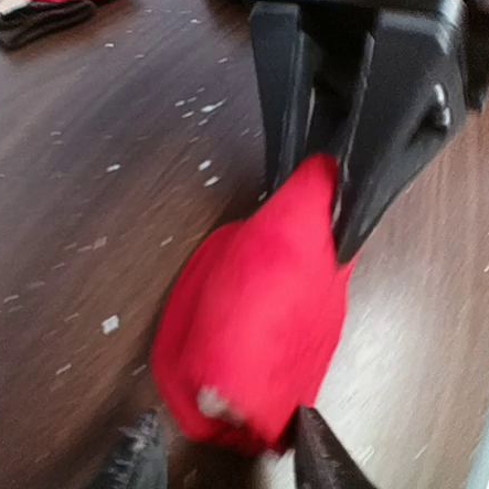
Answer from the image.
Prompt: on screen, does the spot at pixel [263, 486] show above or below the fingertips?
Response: below

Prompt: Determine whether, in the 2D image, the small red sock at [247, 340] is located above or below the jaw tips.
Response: above

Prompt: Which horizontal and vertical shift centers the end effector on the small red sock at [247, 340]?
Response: right: 0.4 cm, then up: 3.5 cm

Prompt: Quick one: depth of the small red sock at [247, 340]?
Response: 7.6 cm

